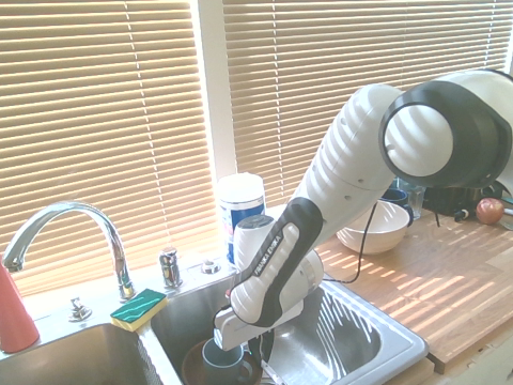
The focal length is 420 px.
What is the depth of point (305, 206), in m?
0.57
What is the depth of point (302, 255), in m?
0.59
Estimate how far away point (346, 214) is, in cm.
56.9
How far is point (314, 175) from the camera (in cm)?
57.4
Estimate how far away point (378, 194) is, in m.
0.57
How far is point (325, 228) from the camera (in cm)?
57.1
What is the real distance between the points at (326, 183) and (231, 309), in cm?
37.1
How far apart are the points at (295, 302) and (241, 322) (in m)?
0.17
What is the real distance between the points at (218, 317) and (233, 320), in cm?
2.9
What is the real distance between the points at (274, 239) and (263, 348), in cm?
38.2
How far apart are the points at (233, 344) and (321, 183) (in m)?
0.42
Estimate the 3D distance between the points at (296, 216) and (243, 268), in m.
0.24
